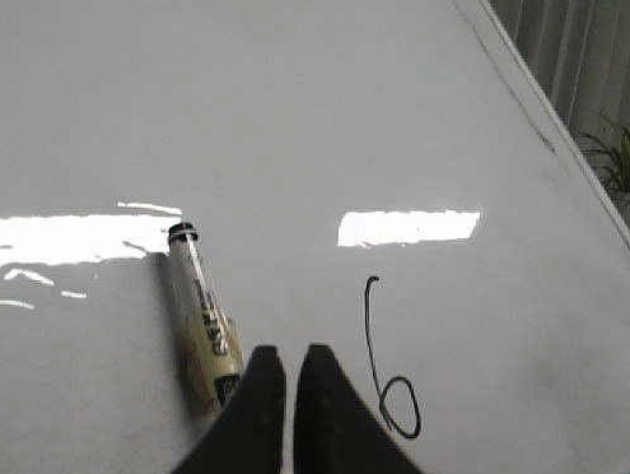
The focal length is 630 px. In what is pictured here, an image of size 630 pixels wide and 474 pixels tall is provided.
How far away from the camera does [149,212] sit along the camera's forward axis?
0.316 meters

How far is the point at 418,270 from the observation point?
41.5 centimetres

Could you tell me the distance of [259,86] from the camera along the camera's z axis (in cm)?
41.7

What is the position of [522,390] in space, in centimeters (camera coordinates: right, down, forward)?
(13.2, 9.8, 41.3)

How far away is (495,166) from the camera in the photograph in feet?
1.872

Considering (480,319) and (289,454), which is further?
(480,319)

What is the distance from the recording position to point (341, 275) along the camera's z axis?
37.0 cm

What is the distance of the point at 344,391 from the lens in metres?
0.096

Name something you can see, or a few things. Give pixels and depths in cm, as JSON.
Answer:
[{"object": "digit whole", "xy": [400, 407], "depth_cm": 34.6}]

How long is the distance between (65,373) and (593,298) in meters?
0.444

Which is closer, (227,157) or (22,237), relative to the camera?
(22,237)

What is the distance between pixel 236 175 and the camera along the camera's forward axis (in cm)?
35.8

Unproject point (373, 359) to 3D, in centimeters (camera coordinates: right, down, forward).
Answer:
(3.2, 6.8, 35.1)

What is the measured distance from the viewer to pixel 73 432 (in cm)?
24.9

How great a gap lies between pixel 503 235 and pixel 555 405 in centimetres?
13.8

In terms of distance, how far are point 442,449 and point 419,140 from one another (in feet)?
0.820

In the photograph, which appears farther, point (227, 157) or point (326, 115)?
point (326, 115)

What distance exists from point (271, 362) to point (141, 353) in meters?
0.192
